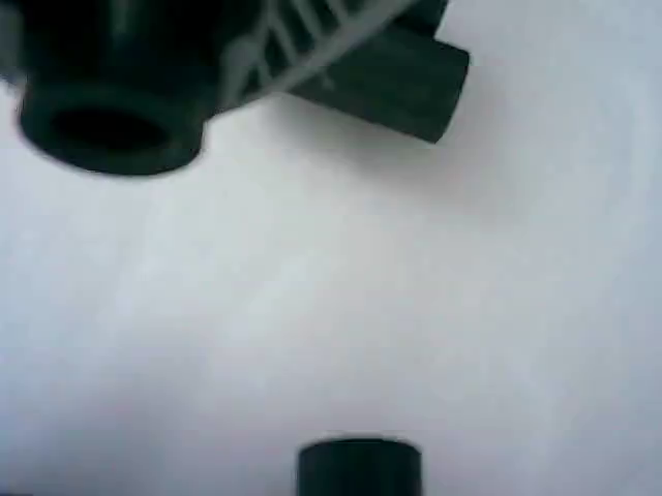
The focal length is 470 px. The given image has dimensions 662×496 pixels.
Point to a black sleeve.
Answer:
(109, 128)

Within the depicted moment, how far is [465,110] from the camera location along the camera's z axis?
17.1 centimetres
